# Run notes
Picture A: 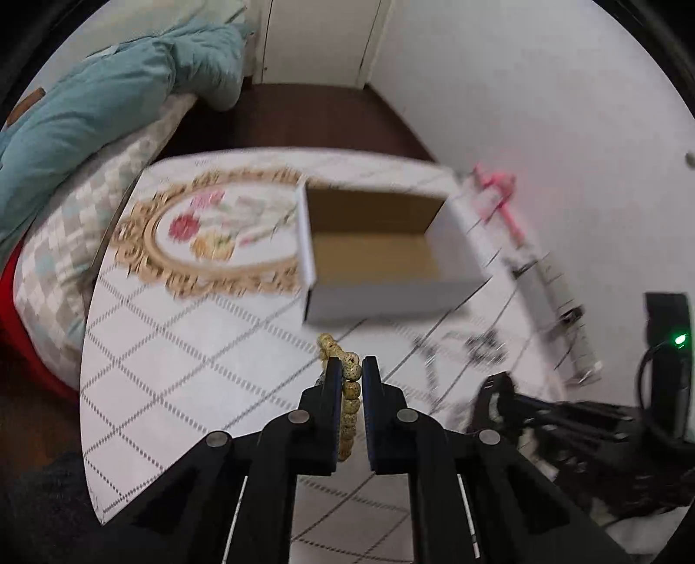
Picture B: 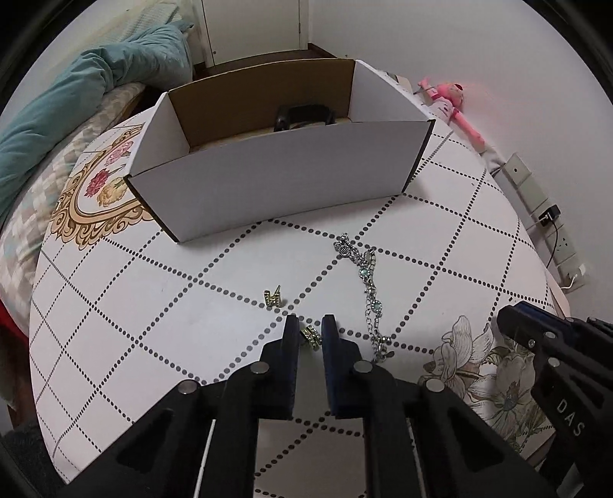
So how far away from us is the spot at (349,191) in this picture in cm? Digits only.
15.3

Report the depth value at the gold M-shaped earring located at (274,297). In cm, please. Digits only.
13.5

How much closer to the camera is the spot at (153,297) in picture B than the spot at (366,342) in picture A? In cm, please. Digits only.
12.3

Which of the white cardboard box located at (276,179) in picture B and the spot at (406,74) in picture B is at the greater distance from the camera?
spot at (406,74) in picture B

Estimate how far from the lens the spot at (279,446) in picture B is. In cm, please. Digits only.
10.0

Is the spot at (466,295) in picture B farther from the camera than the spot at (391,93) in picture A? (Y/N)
N.

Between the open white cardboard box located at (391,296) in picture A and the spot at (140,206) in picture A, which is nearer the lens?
open white cardboard box located at (391,296) in picture A

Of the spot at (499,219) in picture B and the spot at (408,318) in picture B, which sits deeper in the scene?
spot at (499,219) in picture B

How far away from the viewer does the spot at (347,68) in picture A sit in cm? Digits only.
158.1

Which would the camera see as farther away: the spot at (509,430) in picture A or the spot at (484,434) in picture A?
spot at (509,430) in picture A

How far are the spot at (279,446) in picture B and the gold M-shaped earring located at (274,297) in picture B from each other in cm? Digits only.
8.8

